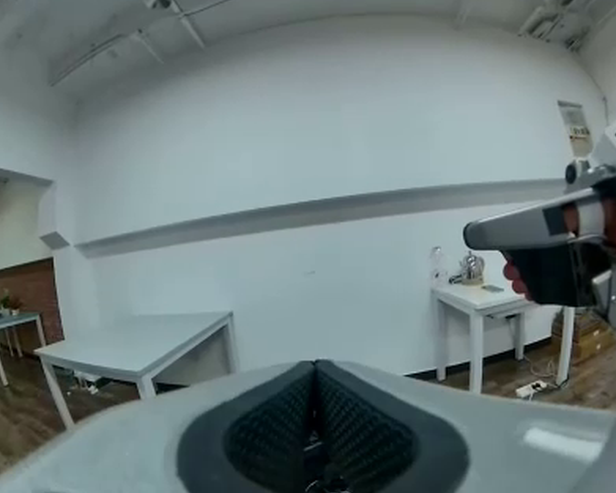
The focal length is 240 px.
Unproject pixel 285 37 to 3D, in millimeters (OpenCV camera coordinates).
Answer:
(-197, -1777, 1635)

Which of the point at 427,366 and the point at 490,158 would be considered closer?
the point at 490,158

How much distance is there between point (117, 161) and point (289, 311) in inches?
81.28

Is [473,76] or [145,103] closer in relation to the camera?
[473,76]

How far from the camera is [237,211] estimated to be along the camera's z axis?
65.86 inches

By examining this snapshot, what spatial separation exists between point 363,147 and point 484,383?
77.86 inches

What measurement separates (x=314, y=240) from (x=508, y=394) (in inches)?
70.97

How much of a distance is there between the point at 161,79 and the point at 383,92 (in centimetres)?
198.4

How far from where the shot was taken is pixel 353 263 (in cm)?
172.8

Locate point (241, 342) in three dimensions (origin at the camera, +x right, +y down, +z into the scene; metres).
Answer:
(-0.542, 0.783, 1.827)

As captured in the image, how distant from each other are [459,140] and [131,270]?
2.99 metres

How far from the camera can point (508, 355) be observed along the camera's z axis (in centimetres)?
156.5

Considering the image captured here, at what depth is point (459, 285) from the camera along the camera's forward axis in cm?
155.1

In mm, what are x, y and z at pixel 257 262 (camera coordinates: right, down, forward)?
(-389, 121, 1809)

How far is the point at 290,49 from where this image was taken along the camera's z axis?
1.63m

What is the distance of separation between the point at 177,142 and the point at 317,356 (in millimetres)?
2063

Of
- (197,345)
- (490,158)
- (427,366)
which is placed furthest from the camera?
(197,345)

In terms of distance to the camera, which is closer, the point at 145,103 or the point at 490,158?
the point at 490,158

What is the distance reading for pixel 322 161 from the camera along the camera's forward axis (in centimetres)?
160.6

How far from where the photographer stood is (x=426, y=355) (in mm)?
1666

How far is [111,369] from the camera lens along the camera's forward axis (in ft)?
2.74

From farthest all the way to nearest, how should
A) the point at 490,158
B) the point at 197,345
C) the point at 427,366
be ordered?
the point at 197,345 → the point at 427,366 → the point at 490,158

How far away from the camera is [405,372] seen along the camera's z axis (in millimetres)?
1681
